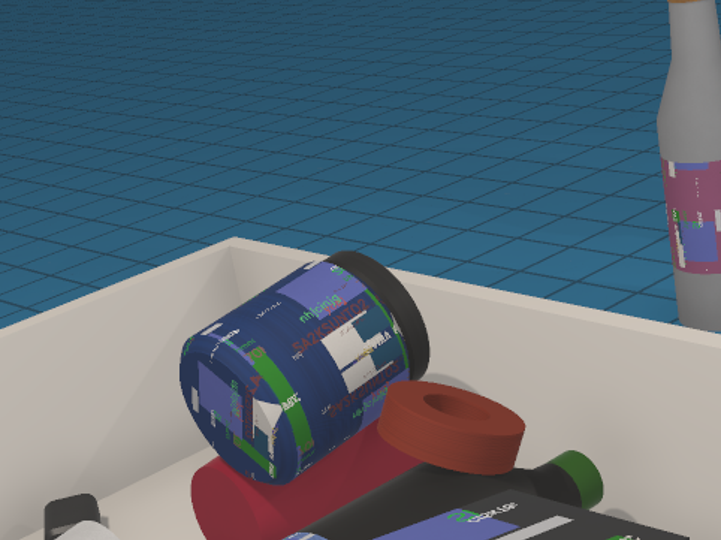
Question: What's the distance between the bottle located at 708,168 and the jar located at 302,365? Answer in millimeters.
Answer: 378 mm

Question: Which of the bottle located at 708,168 and the jar located at 302,365 is at the front, depth-wise?
Answer: the jar

Question: What depth would a depth sensor at the camera report for pixel 311,177? Answer in millimeters.
Answer: 1599 mm

Question: What's the z-distance of pixel 670,389 from the camera? Answer in millimeters.
Answer: 750 mm

Question: What is the depth value of pixel 617,255? Answer in millimeters.
Answer: 1226 mm

